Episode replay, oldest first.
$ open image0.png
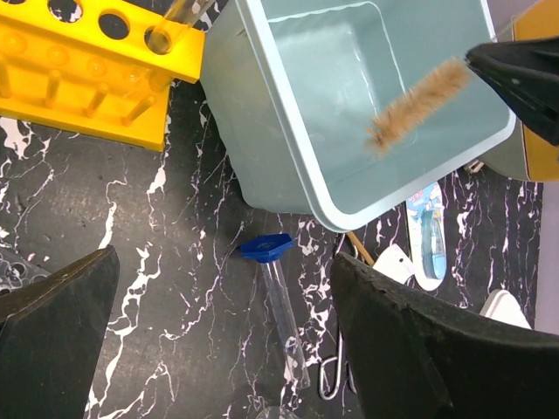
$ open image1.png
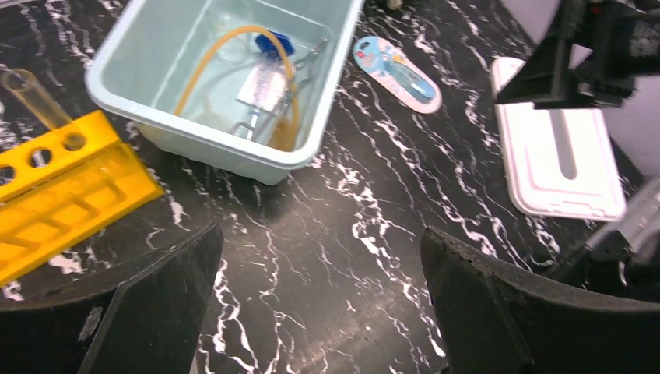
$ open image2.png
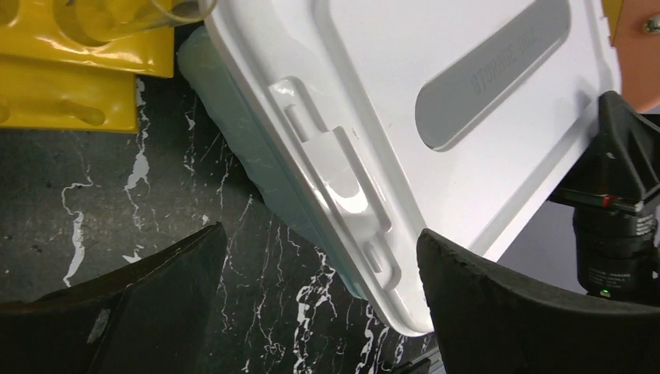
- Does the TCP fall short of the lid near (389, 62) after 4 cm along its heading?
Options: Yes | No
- Yes
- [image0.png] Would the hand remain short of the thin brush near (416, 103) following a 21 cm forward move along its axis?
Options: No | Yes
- No
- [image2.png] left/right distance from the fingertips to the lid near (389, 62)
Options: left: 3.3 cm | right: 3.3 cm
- right: 3.3 cm
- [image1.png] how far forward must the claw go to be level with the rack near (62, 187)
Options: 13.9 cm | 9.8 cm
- 13.9 cm
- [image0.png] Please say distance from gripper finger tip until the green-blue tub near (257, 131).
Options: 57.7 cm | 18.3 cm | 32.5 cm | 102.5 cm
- 18.3 cm
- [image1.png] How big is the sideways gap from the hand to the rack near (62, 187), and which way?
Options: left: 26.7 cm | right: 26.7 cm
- left: 26.7 cm
